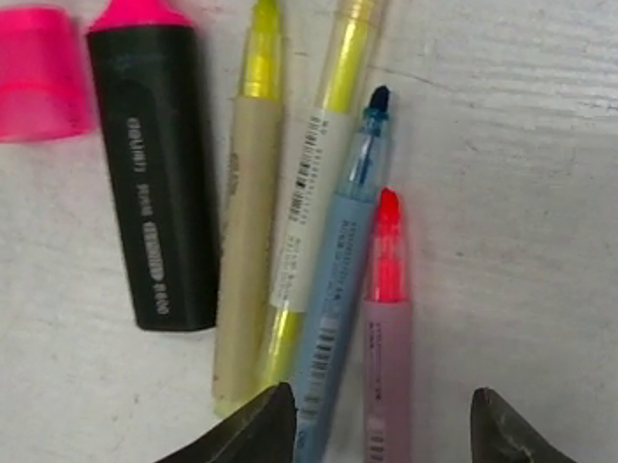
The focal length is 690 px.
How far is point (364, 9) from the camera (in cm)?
15.1
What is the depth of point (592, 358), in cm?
16.0
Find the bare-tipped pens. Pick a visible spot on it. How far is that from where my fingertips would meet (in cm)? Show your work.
Where the fingertips would meet: at (380, 406), depth: about 14.9 cm
Bare-tipped pens: at (155, 162), depth: about 16.3 cm
Forward = object depth - fingertip depth = 16.3 - 14.9 = 1.4 cm
Right of the fingertips: about -5.4 cm
Down from the fingertips: about -5.6 cm
Straight-line distance = sqrt(forward^2 + right^2 + down^2) = sqrt(1.4^2 + (-5.4)^2 + (-5.6)^2) = 7.9 cm
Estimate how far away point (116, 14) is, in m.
0.157
